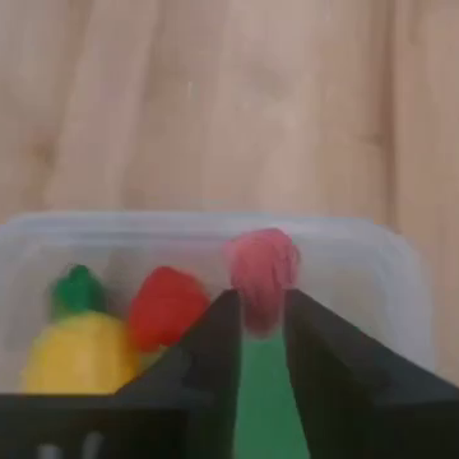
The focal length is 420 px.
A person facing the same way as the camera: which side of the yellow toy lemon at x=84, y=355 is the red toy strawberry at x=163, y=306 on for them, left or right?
right

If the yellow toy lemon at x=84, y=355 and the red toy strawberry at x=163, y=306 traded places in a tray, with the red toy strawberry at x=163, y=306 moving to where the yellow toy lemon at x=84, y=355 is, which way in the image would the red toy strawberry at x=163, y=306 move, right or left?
left

